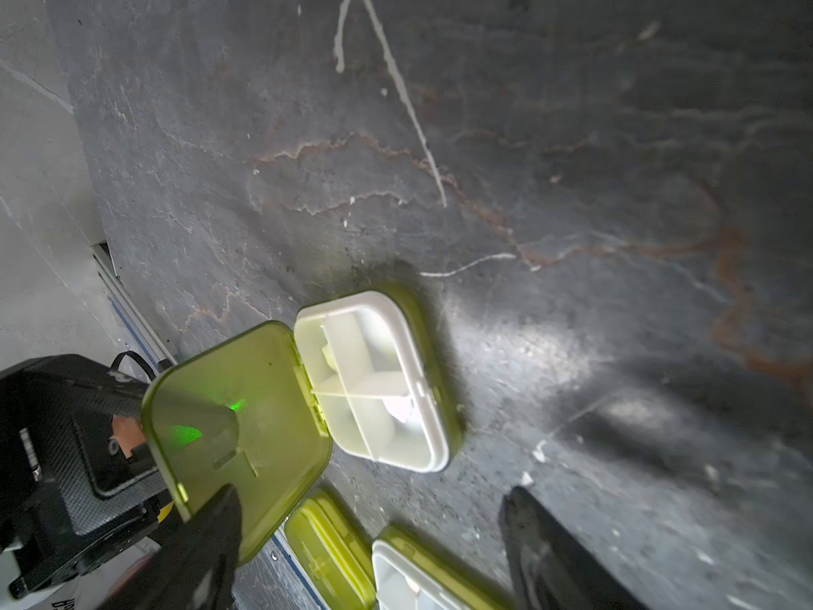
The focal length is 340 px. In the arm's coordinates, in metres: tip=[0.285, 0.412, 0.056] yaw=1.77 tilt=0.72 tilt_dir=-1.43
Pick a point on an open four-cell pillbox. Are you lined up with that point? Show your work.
Open four-cell pillbox: at (372, 379)
Going straight down, the gripper lands at: (447, 426)
Error right in the image ≈ -0.031 m
Error up in the image ≈ 0.007 m
Image right, in the arm's axes = (cos(yaw), sin(yaw)) = (cos(1.77), sin(1.77)) = (-0.198, 0.980)
Image up, in the arm's axes = (-sin(yaw), cos(yaw)) = (-0.980, -0.198)
Move = error right × image right + error up × image up = -0.031 × (-0.198, 0.980) + 0.007 × (-0.980, -0.198) = (-0.001, -0.032) m
Target = tip + move = (0.285, 0.412) + (-0.001, -0.032) = (0.284, 0.380) m
Length of the move = √((-0.001)² + (-0.032)²) = 0.032 m
Lined up (within 0.02 m)? 0.032 ≥ 0.02, so no
